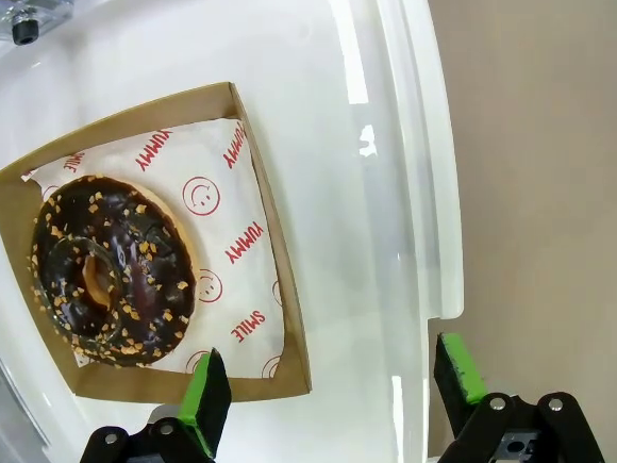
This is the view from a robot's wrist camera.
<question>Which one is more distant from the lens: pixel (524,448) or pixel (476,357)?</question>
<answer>pixel (476,357)</answer>
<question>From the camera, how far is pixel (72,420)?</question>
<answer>8.8 inches</answer>
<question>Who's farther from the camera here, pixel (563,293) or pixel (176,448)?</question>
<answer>pixel (563,293)</answer>
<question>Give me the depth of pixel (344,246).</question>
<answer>6.6 inches</answer>
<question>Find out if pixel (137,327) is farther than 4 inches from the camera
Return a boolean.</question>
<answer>true</answer>
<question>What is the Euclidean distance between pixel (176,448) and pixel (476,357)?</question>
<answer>6.4 inches</answer>
